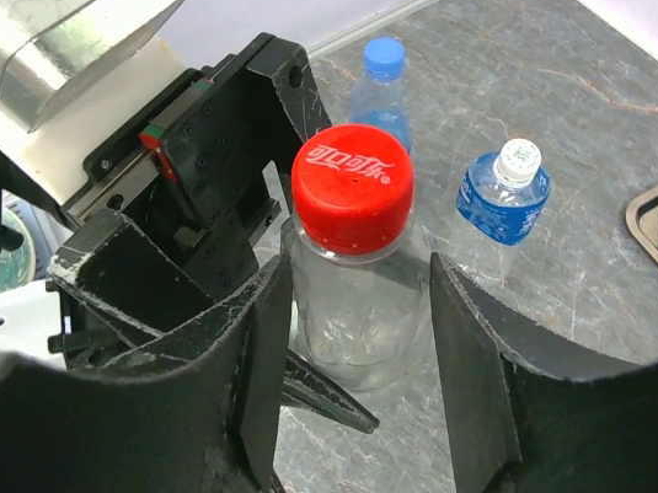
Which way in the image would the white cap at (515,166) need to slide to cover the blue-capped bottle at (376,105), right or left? Left.
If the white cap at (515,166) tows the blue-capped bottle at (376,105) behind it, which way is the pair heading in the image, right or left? Right.
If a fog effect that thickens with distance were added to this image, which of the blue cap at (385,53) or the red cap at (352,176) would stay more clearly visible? The red cap.
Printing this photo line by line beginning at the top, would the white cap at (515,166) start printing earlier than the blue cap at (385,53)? No.
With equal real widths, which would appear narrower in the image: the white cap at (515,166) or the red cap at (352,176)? The white cap.
